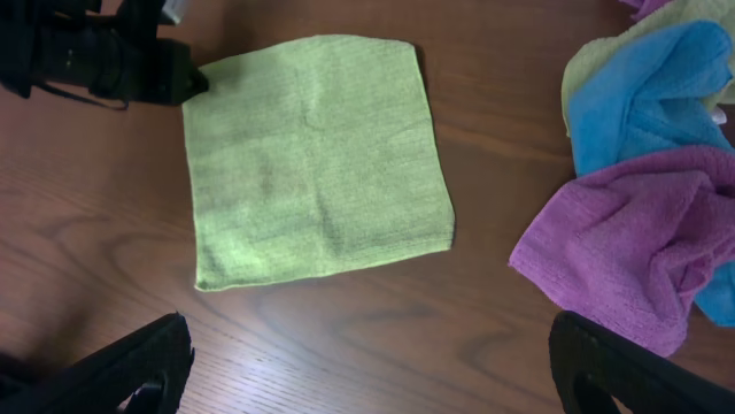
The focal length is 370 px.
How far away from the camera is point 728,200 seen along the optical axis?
0.30 metres

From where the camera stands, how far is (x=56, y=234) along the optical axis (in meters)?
0.48

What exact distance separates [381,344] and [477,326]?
99 millimetres

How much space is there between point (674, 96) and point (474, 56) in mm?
197

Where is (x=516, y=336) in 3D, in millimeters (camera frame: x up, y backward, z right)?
(-130, -369, 151)

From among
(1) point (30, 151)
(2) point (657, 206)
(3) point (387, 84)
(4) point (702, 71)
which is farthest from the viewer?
(1) point (30, 151)

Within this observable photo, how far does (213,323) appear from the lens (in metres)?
0.42

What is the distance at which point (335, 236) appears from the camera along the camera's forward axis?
41.7 centimetres

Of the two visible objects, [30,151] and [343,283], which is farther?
[30,151]

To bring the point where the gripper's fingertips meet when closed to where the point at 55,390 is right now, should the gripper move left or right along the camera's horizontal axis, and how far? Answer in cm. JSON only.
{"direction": "left", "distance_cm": 4.9}

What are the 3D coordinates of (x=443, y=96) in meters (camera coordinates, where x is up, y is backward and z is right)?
(0.126, -0.431, 0.092)

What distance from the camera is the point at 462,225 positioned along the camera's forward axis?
39.8cm

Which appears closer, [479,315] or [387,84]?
[479,315]

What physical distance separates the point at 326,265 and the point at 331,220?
0.05 meters

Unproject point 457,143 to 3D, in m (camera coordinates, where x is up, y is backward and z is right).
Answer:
(0.069, -0.417, 0.105)

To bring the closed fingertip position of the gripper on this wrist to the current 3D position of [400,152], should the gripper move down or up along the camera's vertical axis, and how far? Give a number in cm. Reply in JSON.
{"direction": "up", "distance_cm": 9.5}

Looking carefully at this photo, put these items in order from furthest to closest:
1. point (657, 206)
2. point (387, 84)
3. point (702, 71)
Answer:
1. point (387, 84)
2. point (702, 71)
3. point (657, 206)

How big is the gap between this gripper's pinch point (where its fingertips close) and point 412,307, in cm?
30.8

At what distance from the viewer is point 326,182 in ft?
1.42

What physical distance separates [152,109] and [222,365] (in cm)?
33.7

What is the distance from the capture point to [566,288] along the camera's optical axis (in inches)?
13.90

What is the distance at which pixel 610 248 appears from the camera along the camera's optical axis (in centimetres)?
32.5

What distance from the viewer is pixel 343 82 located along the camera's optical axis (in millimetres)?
453

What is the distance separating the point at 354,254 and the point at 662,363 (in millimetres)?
351

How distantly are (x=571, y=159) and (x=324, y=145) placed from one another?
0.27 m

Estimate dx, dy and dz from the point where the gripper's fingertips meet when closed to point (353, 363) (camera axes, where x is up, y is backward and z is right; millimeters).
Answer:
(-131, -293, -11)

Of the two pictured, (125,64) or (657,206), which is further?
(125,64)
